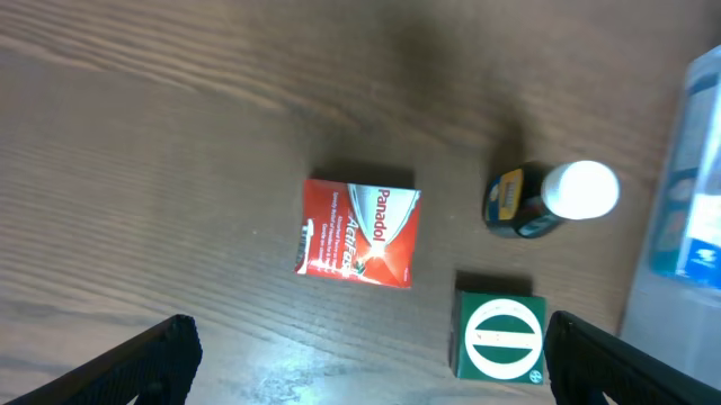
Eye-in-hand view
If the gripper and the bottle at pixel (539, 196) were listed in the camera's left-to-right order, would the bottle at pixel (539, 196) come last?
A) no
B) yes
B
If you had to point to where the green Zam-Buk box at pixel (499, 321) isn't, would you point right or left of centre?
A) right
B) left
B
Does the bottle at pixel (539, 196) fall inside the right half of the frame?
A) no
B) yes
B
